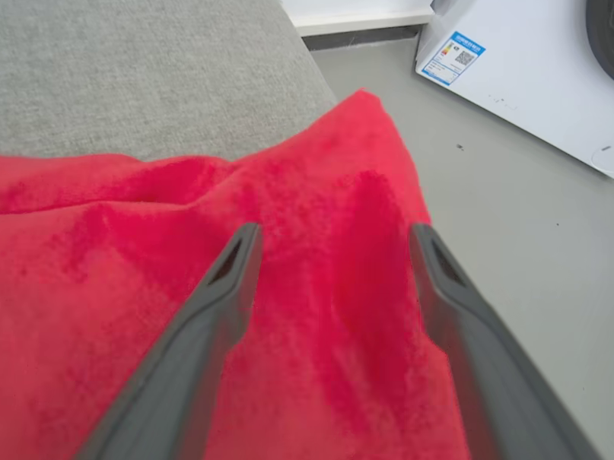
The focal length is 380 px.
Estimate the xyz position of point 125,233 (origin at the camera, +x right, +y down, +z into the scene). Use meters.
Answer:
(-0.061, 0.001, 0.128)

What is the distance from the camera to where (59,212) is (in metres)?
0.124

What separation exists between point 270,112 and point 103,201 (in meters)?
0.097

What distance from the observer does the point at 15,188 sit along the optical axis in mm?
125

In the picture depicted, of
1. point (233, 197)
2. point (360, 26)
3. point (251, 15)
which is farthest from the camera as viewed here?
point (360, 26)

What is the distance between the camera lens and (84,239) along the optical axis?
125 mm

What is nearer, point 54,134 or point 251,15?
point 54,134

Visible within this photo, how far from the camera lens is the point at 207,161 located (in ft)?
0.494

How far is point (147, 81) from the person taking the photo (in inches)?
6.74

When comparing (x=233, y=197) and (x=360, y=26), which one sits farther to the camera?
(x=360, y=26)

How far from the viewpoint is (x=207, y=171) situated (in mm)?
150

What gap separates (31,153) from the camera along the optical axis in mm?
141

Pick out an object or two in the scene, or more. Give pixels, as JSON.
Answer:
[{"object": "floor", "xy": [606, 324]}]

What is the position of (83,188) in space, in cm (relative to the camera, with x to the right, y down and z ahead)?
(-7.8, -1.5, 13.3)

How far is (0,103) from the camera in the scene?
0.145 metres

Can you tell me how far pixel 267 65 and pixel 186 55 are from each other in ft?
0.145

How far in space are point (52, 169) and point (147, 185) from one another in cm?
3.1

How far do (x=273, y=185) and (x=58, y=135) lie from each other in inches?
3.57
